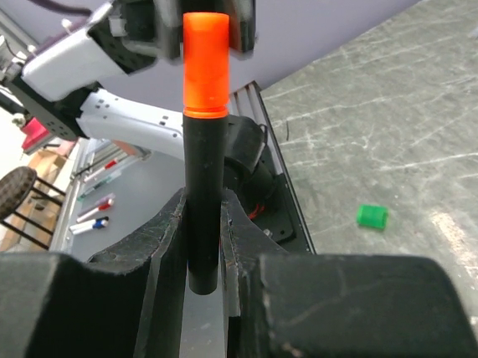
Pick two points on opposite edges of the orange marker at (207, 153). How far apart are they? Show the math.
True size ≈ 1.4 cm
Opposite edges: (184, 153), (223, 153)
Apparent size = 223 − 184 = 39 px
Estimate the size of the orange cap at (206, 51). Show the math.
True size ≈ 3.3 cm
Opposite edges: (206, 12), (206, 118)
Apparent size = 118 − 12 = 106 px
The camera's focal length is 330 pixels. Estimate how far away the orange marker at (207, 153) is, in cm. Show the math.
Depth = focal length × true size ÷ apparent size = 330 × 1.4 ÷ 39 = 11.8 cm
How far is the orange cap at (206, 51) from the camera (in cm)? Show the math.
Depth = focal length × true size ÷ apparent size = 330 × 3.3 ÷ 106 = 10.3 cm
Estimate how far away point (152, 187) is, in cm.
69.7
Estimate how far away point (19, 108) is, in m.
1.229
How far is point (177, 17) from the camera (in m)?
0.103
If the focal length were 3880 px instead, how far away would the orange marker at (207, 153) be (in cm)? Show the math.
Depth = focal length × true size ÷ apparent size = 3880 × 1.4 ÷ 39 = 139.3 cm
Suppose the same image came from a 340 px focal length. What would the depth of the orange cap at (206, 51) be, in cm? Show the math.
Depth = focal length × true size ÷ apparent size = 340 × 3.3 ÷ 106 = 10.6 cm
